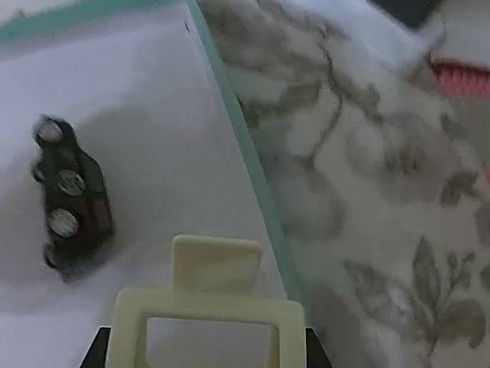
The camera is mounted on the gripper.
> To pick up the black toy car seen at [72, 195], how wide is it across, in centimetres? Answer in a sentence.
The span of the black toy car seen at [72, 195] from edge to edge is 2.7cm.
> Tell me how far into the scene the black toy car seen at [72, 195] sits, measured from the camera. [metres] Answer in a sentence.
From the lens, the black toy car seen at [72, 195] is about 0.156m away.
